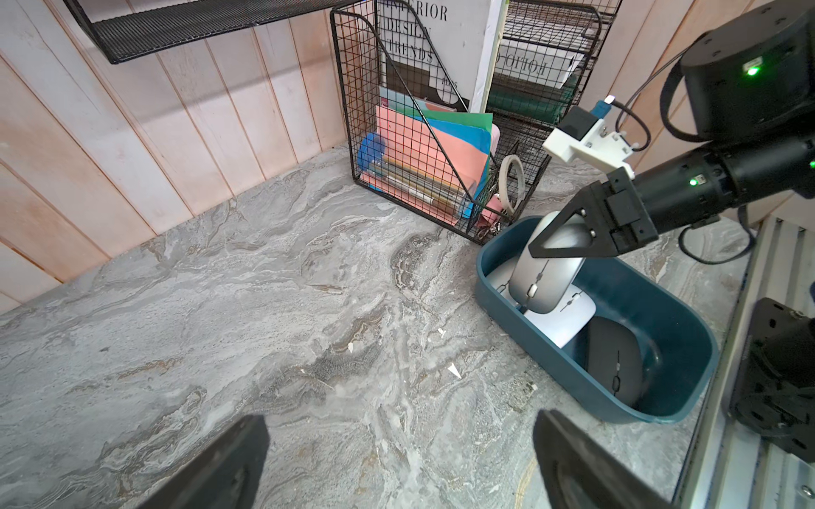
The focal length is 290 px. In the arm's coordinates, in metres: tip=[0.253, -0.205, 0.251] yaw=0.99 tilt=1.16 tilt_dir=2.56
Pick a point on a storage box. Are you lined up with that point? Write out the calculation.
Storage box: pixel (670, 322)
Going straight down, the gripper lands at: (405, 480)
Offset right in the image ≈ 0.321 m
Offset up in the image ≈ 0.140 m
Image right, in the arm's axes = (cos(yaw), sin(yaw)) = (cos(0.99), sin(0.99)) = (0.549, 0.836)
Image up, in the arm's axes = (-sin(yaw), cos(yaw)) = (-0.836, 0.549)
Move = offset right × image right + offset up × image up = 0.321 × (0.549, 0.836) + 0.140 × (-0.836, 0.549) = (0.059, 0.345) m
Goal = tip + move = (0.253, -0.205) + (0.059, 0.345) = (0.312, 0.140) m
Length of the move = √(0.059² + 0.345²) = 0.350 m
Lined up (within 0.02 m)? 0.350 ≥ 0.02, so no
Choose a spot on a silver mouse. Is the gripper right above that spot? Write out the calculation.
Silver mouse: pixel (544, 278)
Going straight down, the gripper lands at: (405, 480)
Offset right in the image ≈ 0.160 m
Offset up in the image ≈ 0.167 m
Image right, in the arm's axes = (cos(yaw), sin(yaw)) = (cos(0.99), sin(0.99)) = (0.549, 0.836)
Image up, in the arm's axes = (-sin(yaw), cos(yaw)) = (-0.836, 0.549)
Move = offset right × image right + offset up × image up = 0.160 × (0.549, 0.836) + 0.167 × (-0.836, 0.549) = (-0.052, 0.225) m
Goal = tip + move = (0.253, -0.205) + (-0.052, 0.225) = (0.201, 0.020) m
Length of the move = √((-0.052)² + 0.225²) = 0.231 m
Lined up (within 0.02 m)? 0.231 ≥ 0.02, so no
